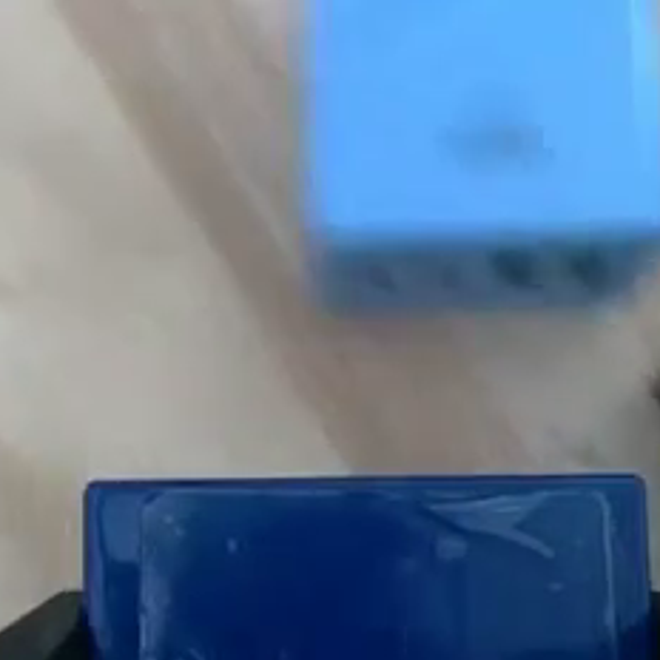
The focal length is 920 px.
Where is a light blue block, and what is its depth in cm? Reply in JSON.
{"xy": [487, 83], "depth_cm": 11.6}
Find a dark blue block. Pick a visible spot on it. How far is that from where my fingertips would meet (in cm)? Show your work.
Where the fingertips would meet: pixel (363, 625), depth ≈ 11.0 cm
Dark blue block: pixel (374, 635), depth ≈ 9.7 cm
Ahead = object depth − fingertip depth = 9.7 − 11.0 = -1.3 cm
Right of the fingertips ≈ 0.0 cm
Down from the fingertips ≈ -0.1 cm
Distance = √(ahead² + right² + down²) = √((-1.3)² + 0.0² + (-0.1)²) = 1.3 cm
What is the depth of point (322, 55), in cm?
12.0
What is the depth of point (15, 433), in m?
0.14
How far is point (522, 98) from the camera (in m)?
0.12
